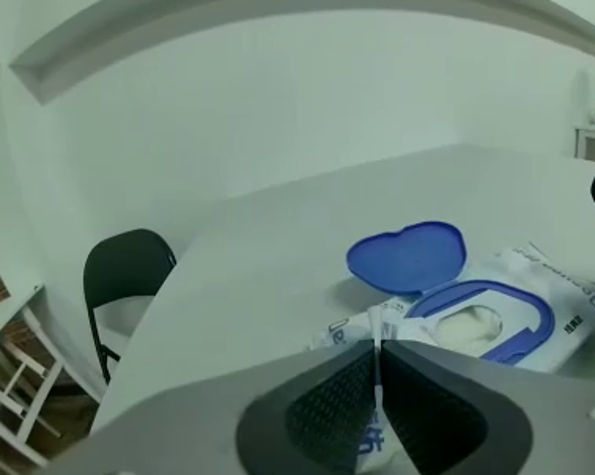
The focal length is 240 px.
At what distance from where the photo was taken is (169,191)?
814 mm

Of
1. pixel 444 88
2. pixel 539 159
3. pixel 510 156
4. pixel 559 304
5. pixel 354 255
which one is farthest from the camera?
pixel 444 88

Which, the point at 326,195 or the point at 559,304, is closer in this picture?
the point at 559,304

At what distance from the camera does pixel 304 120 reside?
75.3 centimetres

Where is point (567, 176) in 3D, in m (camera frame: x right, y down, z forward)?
(0.526, -0.122, 0.264)

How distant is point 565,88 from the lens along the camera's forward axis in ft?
2.138

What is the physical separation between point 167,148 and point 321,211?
2.015 feet

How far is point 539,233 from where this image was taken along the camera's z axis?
181mm

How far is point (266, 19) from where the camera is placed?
619mm

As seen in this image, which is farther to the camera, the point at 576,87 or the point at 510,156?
the point at 576,87

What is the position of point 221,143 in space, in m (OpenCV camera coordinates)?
(-0.258, -0.296, 0.768)

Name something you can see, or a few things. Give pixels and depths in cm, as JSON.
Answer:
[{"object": "pack", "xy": [578, 315], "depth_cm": 7.7}]

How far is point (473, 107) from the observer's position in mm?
734

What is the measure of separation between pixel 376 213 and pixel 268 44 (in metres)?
0.680

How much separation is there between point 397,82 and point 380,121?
16.5cm

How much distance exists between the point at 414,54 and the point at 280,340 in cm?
98.6

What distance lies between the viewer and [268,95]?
0.717 m

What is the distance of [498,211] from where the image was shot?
255mm
